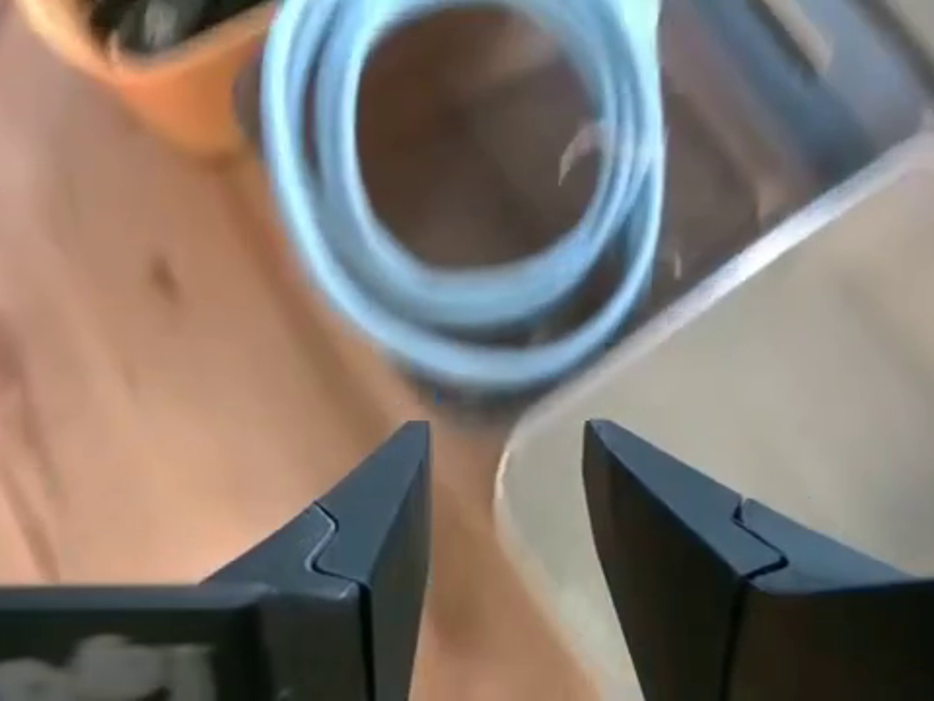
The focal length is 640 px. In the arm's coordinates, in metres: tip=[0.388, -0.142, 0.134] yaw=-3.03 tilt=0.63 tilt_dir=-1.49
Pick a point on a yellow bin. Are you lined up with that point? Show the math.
Yellow bin: pixel (174, 86)
Spot straight below the gripper: (478, 492)
Offset right in the picture ~ -0.102 m
Offset up in the picture ~ 0.123 m
Picture right, in the arm's axes = (cos(yaw), sin(yaw)) = (cos(-3.03), sin(-3.03)) = (-0.994, -0.111)
Picture up, in the arm's axes = (-sin(yaw), cos(yaw)) = (0.111, -0.994)
Move = offset right * picture right + offset up * picture up = -0.102 * (-0.994, -0.111) + 0.123 * (0.111, -0.994) = (0.115, -0.111) m
Goal = tip + move = (0.388, -0.142) + (0.115, -0.111) = (0.503, -0.253) m
Distance to move = sqrt(0.115**2 + (-0.111)**2) = 0.160 m
Lined up (within 0.02 m)? 0.160 >= 0.02, so no
